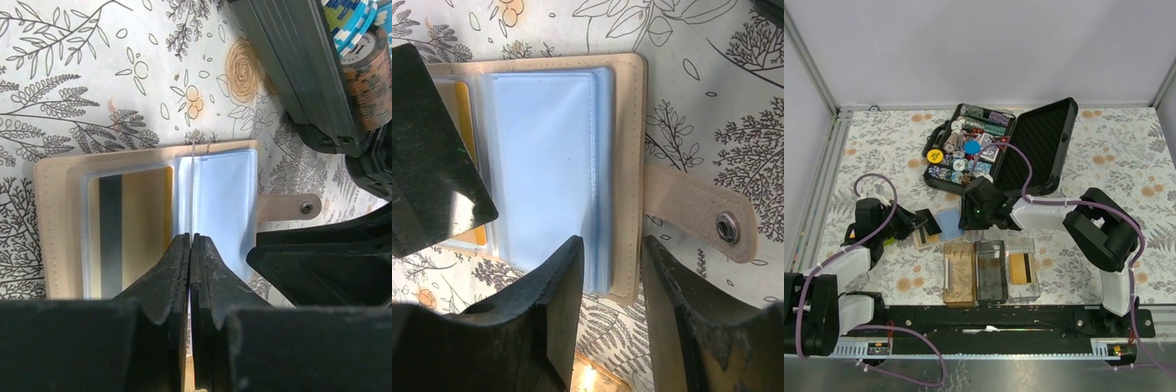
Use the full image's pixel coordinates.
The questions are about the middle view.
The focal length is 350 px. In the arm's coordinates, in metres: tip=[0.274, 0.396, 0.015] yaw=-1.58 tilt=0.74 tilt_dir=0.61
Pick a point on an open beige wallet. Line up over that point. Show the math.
Open beige wallet: pixel (629, 163)
Where the gripper would land: (613, 242)
Gap right in the picture ~ 0.006 m
Gap up in the picture ~ 0.034 m
Picture right, in the arm's axes = (cos(yaw), sin(yaw)) = (cos(-1.58), sin(-1.58)) = (-0.009, -1.000)
Picture up, in the arm's axes = (-sin(yaw), cos(yaw)) = (1.000, -0.009)
Move = gap right * picture right + gap up * picture up = 0.006 * (-0.009, -1.000) + 0.034 * (1.000, -0.009) = (0.034, -0.006) m
Goal = tip + move = (0.274, 0.396) + (0.034, -0.006) = (0.308, 0.390) m
Length of the move = sqrt(0.034**2 + (-0.006)**2) = 0.035 m
Lined up before the move (within 0.02 m)? 0.035 >= 0.02, so no
